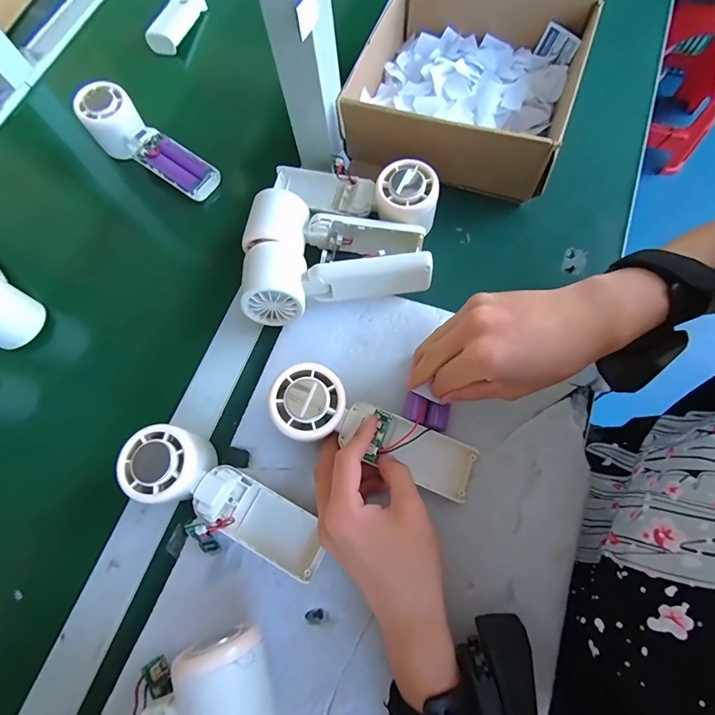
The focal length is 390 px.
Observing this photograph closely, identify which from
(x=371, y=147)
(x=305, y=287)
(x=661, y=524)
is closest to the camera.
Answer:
(x=661, y=524)

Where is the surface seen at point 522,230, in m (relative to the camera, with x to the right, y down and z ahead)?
(0.169, -0.129, 0.396)

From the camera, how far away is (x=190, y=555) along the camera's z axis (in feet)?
0.982

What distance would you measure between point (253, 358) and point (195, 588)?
7.56 inches

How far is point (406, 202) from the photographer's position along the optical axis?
34.6cm

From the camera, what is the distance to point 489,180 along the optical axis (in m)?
0.383

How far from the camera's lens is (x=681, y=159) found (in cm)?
119.5

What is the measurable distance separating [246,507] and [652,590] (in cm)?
26.9

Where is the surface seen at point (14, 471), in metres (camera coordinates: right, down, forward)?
(-0.727, 0.242, 0.825)

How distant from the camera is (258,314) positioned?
34.6 cm

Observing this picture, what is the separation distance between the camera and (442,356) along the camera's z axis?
0.270 meters

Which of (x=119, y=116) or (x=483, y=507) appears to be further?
(x=119, y=116)

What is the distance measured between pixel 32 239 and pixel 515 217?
75.5cm

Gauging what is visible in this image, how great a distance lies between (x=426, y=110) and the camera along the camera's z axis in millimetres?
403

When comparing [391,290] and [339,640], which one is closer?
[339,640]

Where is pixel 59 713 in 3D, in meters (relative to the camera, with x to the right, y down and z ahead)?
(-0.214, 0.256, 0.280)

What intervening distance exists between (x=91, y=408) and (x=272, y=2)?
934mm

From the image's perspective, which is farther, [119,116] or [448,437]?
[119,116]

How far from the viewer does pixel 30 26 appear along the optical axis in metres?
0.565

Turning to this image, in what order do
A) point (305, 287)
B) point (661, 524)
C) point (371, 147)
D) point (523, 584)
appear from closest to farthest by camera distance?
point (661, 524) → point (523, 584) → point (305, 287) → point (371, 147)

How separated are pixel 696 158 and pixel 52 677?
1.988m

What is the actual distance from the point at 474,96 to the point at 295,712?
552 millimetres

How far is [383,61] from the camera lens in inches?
17.11
